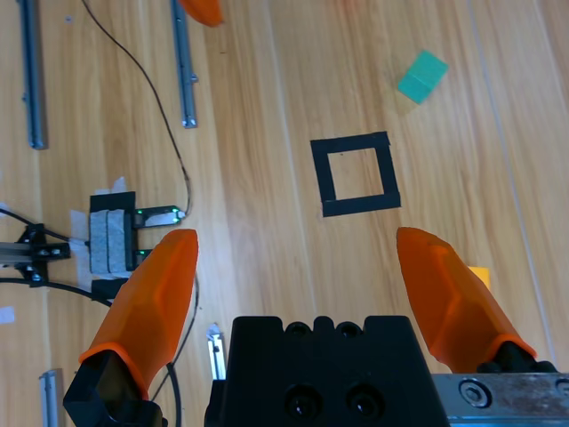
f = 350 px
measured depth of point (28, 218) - 16.7 inches.
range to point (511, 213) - 17.8 inches.
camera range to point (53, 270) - 16.4 inches.
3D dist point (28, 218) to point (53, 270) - 2.9 inches.
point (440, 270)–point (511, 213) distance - 16.5 inches.
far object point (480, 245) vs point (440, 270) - Point (480, 245).
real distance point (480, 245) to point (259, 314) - 11.6 inches.
